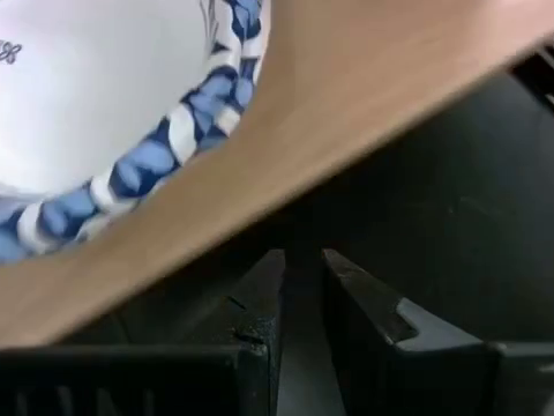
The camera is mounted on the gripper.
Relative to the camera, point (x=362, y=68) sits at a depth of 6.6in.
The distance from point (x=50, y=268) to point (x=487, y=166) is 12.1in.
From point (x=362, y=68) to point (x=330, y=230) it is 6.0in.
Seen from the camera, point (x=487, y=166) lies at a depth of 11.9in.
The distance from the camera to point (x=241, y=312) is 2.7in.
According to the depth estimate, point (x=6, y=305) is 6.0in from the camera.
